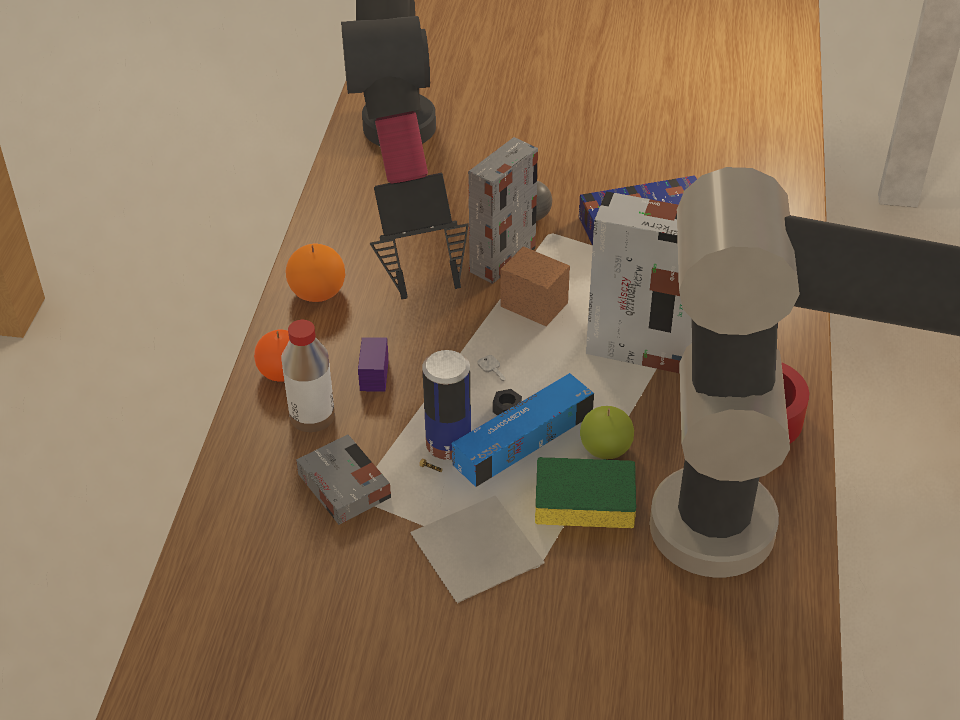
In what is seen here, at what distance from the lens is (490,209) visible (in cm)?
179.3

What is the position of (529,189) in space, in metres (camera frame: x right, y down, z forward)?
(0.064, -0.220, 1.843)

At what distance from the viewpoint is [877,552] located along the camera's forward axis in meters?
2.680

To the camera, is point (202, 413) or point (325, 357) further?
point (202, 413)

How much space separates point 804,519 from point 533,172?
0.565 meters

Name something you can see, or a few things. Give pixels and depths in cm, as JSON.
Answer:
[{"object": "nut", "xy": [503, 399], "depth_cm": 171.6}]

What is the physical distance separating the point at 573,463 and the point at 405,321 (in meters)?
0.342

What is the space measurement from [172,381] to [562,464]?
5.233 ft

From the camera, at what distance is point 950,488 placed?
2.791 m

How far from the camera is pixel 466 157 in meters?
2.078

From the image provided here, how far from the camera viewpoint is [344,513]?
1.582 metres

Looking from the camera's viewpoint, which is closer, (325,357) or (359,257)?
(325,357)

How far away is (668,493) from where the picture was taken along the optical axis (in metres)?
1.574

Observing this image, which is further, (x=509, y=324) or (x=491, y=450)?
(x=509, y=324)

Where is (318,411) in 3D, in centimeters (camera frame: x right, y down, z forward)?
(-18.9, 6.0, 166.9)

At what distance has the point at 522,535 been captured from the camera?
1.574 m

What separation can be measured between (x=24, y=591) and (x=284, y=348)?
1181mm

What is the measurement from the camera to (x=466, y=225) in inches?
67.11
